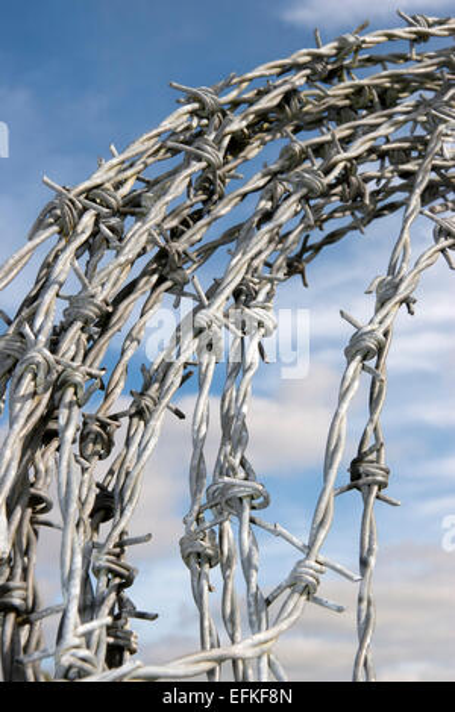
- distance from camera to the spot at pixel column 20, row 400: 53 centimeters
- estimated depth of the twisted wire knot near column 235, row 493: 52 centimeters
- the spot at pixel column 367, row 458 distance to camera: 53 centimeters
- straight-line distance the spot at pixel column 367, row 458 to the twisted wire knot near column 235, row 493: 5 centimeters
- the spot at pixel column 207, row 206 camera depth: 60 centimeters
